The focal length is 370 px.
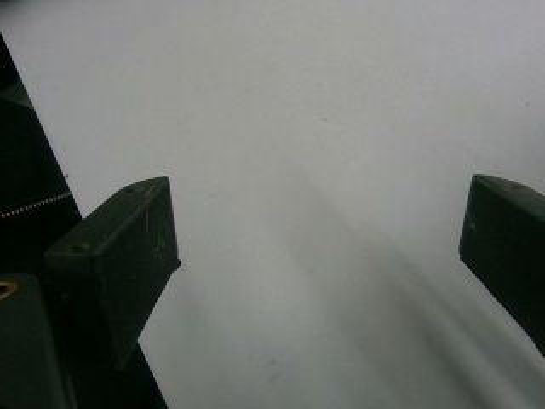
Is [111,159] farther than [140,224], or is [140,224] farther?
[111,159]

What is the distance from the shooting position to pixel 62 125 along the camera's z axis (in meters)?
0.224

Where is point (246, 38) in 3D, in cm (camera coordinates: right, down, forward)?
(-1.5, -9.7, 21.6)

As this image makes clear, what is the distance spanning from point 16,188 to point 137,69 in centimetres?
10.3

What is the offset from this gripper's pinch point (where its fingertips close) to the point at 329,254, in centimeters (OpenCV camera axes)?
(0.8, 1.1, 3.2)

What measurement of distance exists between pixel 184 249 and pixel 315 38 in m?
0.132

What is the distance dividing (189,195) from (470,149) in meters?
0.124

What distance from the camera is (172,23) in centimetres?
24.1

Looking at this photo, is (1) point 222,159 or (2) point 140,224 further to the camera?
(1) point 222,159

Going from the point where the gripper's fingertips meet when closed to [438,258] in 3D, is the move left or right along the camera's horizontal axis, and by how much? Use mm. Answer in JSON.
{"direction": "right", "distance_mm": 46}

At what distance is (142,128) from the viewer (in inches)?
8.05

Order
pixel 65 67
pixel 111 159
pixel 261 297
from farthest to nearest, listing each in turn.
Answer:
pixel 65 67 → pixel 111 159 → pixel 261 297

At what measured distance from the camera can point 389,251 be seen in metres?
0.138

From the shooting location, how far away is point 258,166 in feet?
0.565

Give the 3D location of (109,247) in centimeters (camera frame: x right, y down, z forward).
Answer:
(-3.1, 0.8, 7.2)

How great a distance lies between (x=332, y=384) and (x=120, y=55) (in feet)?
0.747

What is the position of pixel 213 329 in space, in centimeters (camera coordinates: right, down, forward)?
(-2.2, 4.8, 14.3)

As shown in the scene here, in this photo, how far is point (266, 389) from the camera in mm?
128

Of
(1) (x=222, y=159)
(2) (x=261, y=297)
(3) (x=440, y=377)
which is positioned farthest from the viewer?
(1) (x=222, y=159)

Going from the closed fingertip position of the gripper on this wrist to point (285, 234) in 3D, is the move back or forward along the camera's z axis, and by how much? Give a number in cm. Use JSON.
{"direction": "forward", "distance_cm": 4.1}

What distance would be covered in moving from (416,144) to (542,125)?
4.9 cm

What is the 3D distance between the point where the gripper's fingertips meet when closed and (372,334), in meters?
0.044

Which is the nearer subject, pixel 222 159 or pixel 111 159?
pixel 222 159

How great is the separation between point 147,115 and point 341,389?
0.552ft

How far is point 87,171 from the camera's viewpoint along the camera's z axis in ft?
0.659

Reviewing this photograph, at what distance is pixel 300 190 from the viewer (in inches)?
6.32

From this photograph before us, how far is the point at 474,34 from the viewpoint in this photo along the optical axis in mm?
172
